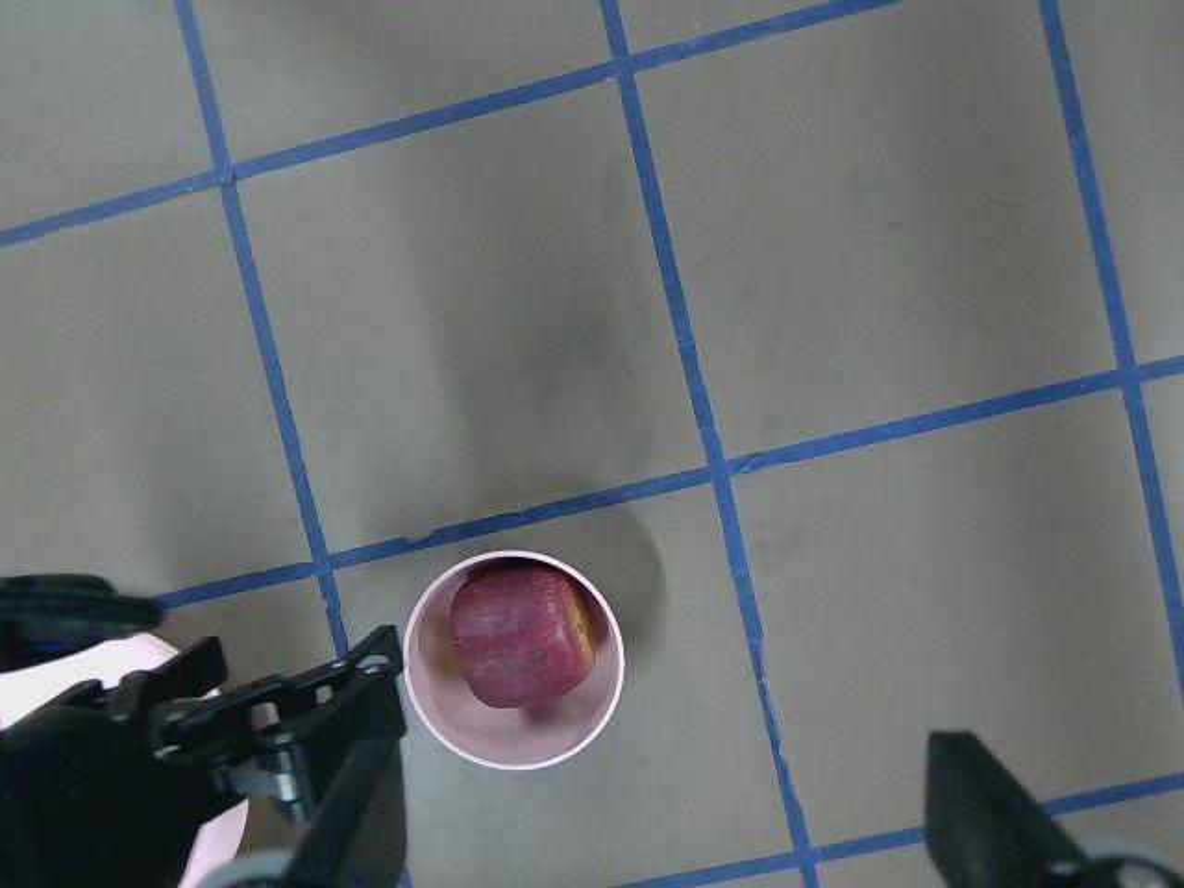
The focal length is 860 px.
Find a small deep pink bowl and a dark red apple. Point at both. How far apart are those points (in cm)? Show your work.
Small deep pink bowl: at (528, 739), depth ~ 47.8 cm
Dark red apple: at (520, 615), depth ~ 43.8 cm
Offset in the image plane ~ 7.7 cm
Depth offset = 47.8 - 43.8 = 4.0 cm
Total distance = sqrt(offset in the image plane**2 + depth offset**2) = sqrt(7.7**2 + 4.0**2) = 8.7 cm
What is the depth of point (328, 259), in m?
0.50
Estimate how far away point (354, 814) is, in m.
0.12
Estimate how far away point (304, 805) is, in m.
0.27
